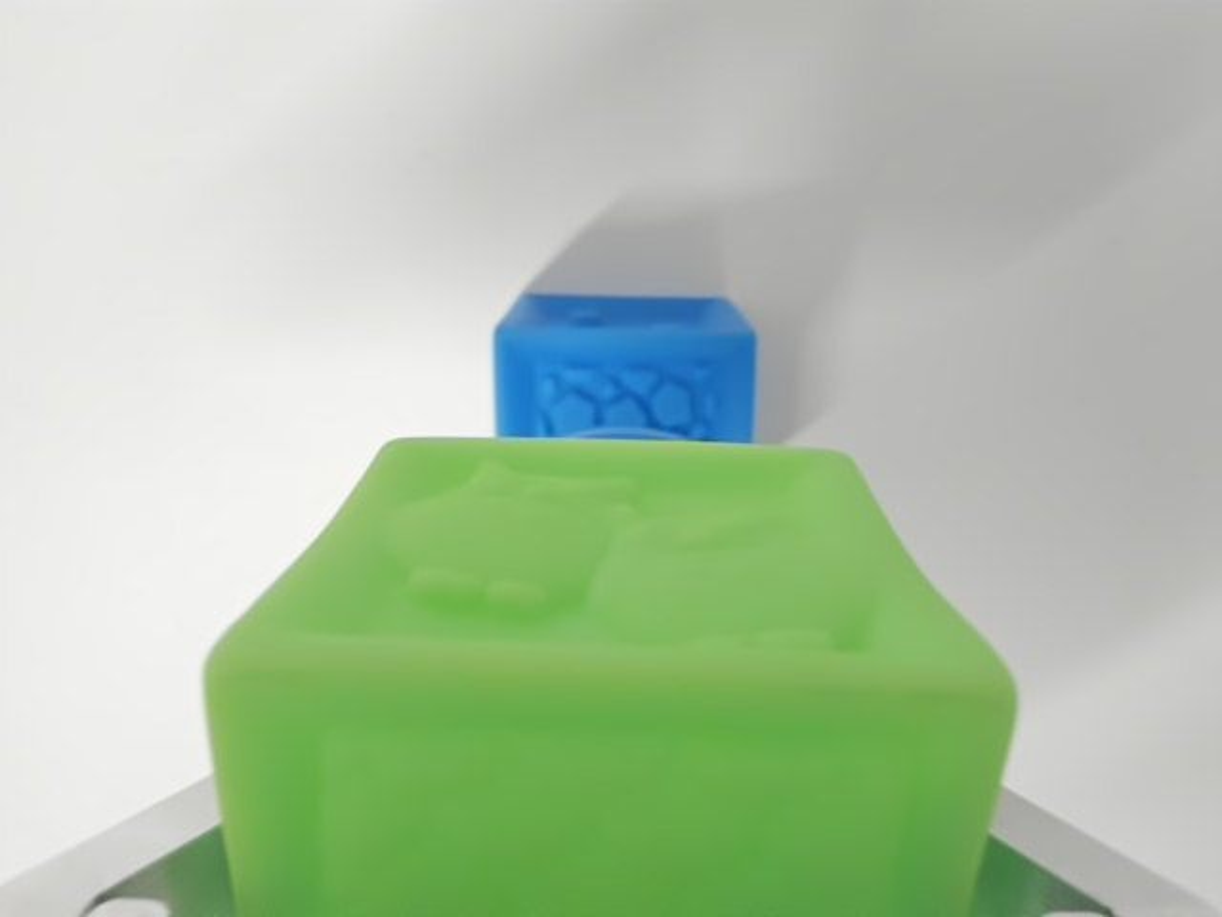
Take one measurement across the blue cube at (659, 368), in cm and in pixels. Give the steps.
Real size ≈ 5.3 cm
Edge pixels: (495, 366), (754, 370)
Size in pixels = sqrt((754 - 495)^2 + (370 - 366)^2) = 259 px
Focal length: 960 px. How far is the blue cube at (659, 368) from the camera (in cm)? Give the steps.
Distance from the camera = focal length * real size / size in pixels = 960 * 5.3 / 259 = 19.6 cm
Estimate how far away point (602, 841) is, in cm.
7.6
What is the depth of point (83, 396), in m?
0.252
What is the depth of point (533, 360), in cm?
19.9
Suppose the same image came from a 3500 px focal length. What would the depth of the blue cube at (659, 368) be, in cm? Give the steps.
Distance from the camera = focal length * real size / size in pixels = 3500 * 5.3 / 259 = 71.6 cm
